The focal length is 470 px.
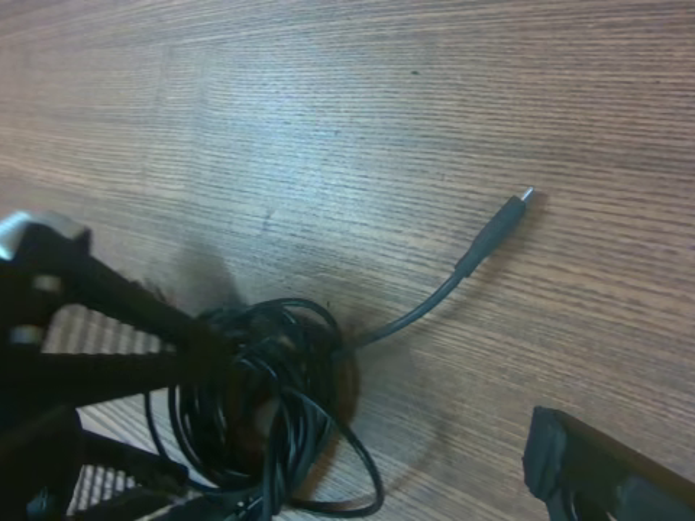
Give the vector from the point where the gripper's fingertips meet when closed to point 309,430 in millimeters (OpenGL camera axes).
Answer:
(-10, -40, -112)

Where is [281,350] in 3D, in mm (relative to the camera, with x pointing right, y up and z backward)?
(-31, -42, -218)

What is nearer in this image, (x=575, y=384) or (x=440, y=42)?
(x=575, y=384)

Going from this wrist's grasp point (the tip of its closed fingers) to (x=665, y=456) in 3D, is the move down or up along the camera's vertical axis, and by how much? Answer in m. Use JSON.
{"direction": "down", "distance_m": 0.030}

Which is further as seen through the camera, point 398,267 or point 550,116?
point 398,267

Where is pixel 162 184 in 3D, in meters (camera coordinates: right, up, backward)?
(-0.112, 0.046, -0.275)

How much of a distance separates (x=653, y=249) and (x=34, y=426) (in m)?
0.185

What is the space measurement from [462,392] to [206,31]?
0.239m

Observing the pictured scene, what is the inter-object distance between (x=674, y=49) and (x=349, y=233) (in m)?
0.135

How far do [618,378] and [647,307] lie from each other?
2.6 cm

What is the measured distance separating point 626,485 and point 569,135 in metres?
0.141

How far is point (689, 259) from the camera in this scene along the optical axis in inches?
6.41

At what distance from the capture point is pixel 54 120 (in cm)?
33.1

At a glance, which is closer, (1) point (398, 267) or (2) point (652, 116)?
(2) point (652, 116)

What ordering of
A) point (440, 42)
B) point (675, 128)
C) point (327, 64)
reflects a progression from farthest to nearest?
point (327, 64), point (440, 42), point (675, 128)

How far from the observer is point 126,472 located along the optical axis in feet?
0.685

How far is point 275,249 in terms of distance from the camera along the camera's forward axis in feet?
0.773

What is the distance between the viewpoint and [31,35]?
0.353 m

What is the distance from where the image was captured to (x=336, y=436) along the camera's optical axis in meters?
0.214

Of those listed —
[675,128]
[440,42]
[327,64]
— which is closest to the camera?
[675,128]

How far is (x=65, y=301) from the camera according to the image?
153 mm

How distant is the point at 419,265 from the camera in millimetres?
203

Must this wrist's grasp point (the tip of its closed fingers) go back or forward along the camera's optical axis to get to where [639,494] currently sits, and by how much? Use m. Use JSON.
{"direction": "back", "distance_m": 0.025}

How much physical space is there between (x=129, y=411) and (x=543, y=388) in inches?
9.15

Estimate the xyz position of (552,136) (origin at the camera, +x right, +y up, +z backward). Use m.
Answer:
(0.077, 0.047, -0.183)

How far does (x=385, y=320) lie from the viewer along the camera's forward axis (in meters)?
0.208

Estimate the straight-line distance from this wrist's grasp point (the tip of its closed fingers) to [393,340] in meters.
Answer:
0.115
